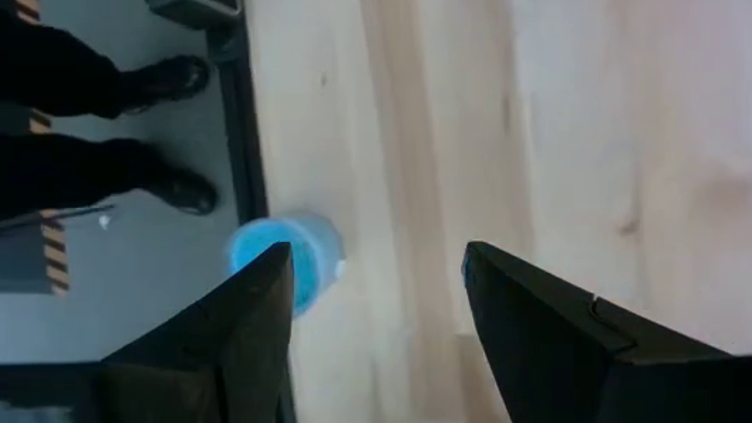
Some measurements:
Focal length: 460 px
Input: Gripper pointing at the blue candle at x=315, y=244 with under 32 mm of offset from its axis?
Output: no
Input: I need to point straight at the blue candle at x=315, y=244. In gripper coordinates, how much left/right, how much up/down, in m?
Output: left 0.025 m / down 0.046 m
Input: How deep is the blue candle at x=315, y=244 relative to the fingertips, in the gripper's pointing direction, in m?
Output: 0.100 m
